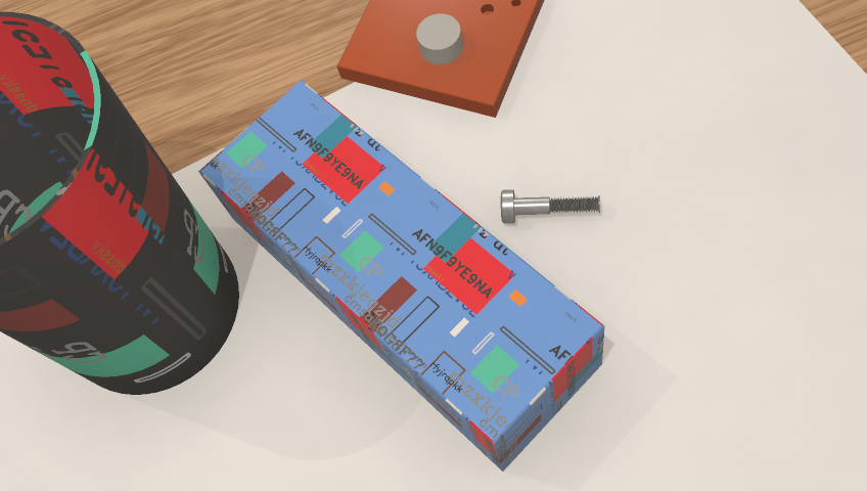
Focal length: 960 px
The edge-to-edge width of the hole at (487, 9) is 0.7 centimetres.
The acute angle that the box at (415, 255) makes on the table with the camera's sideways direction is 45 deg.
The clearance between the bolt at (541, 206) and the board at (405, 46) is 4.5 centimetres.
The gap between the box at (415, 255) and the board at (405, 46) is 3.3 centimetres.
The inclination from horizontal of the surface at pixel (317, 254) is 0 deg.
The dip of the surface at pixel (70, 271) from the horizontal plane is 88 deg.
